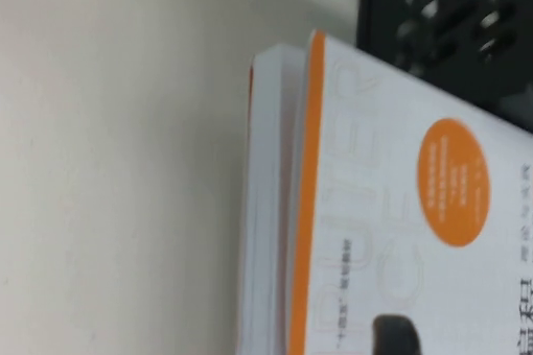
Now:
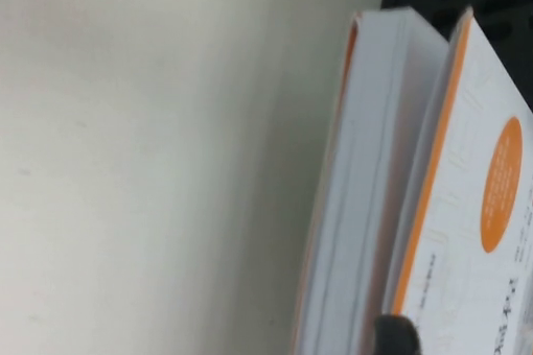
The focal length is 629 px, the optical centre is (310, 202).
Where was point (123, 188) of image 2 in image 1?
[83, 201]
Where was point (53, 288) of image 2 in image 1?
[25, 273]
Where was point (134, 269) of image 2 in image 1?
[101, 266]
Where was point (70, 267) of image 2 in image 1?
[39, 259]
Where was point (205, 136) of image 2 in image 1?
[162, 164]
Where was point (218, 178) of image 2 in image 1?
[182, 198]
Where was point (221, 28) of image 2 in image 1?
[166, 82]
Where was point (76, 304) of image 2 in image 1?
[47, 288]
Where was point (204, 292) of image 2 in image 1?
[180, 293]
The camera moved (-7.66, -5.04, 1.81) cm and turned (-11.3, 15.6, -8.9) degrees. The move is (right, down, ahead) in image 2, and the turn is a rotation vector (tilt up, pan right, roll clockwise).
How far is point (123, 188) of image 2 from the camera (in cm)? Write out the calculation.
Same point in image 1: (83, 201)
Lens distortion: small
Without the rotation = (83, 201) rotated by (11.3, -15.6, 8.9) degrees = (-134, 8)
Shift in x = -134 - 123 = -257 px
Pixels from centre = -134 - 310 = -444 px
Depth = (focal length * move right - pixels from centre * move ahead) / shift = (629 * (-7.66) - (-444) * 1.81) / (-257) = (-4818.14 - (-803.64)) / (-257) = -4014.5 / (-257) = 15.6 cm
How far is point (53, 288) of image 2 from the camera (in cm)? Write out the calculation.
Same point in image 1: (25, 273)
Lens distortion: small
Without the rotation = (25, 273) rotated by (11.3, -15.6, 8.9) degrees = (-218, 81)
Shift in x = -218 - 53 = -271 px
Pixels from centre = -218 - 310 = -528 px
Depth = (focal length * move right - pixels from centre * move ahead) / shift = (629 * (-7.66) - (-528) * 1.81) / (-271) = (-4818.14 - (-955.68)) / (-271) = -3862.46 / (-271) = 14.3 cm
